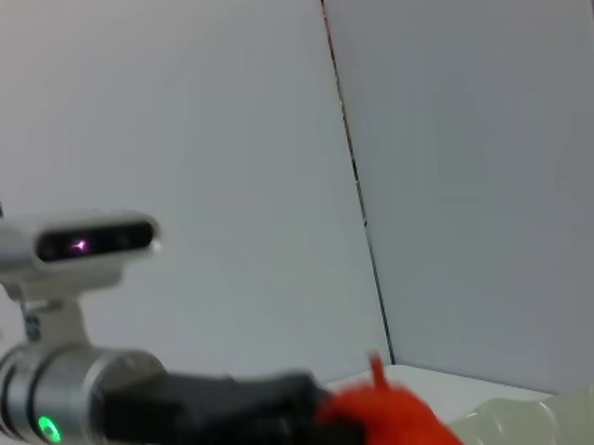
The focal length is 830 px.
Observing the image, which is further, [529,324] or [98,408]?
[529,324]

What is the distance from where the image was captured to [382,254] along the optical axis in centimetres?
101.5

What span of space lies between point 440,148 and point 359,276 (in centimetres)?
22.7

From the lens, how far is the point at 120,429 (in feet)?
1.443

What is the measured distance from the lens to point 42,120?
34.89 inches

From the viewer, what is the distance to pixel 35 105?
0.884 metres

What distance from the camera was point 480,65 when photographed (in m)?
0.790

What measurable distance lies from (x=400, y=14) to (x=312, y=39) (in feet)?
0.510

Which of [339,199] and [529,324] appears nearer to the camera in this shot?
[529,324]

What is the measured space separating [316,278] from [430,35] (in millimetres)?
322

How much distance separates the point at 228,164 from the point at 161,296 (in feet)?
0.557

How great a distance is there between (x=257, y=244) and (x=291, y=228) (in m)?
0.048

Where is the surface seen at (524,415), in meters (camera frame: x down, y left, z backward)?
(0.137, -0.161, -0.586)

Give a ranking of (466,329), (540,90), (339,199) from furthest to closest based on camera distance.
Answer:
(339,199)
(466,329)
(540,90)

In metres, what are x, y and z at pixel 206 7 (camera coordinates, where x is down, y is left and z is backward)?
(-0.244, 0.103, -0.963)

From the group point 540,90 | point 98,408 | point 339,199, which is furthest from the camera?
point 339,199

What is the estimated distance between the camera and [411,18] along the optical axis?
87.4 centimetres

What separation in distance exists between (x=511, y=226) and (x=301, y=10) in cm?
39.4

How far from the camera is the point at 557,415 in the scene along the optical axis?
1.910 ft

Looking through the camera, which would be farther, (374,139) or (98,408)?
(374,139)

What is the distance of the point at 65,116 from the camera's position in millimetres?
895

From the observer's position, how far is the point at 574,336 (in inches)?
29.11

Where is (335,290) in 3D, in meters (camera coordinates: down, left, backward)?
(0.083, -0.047, -1.016)
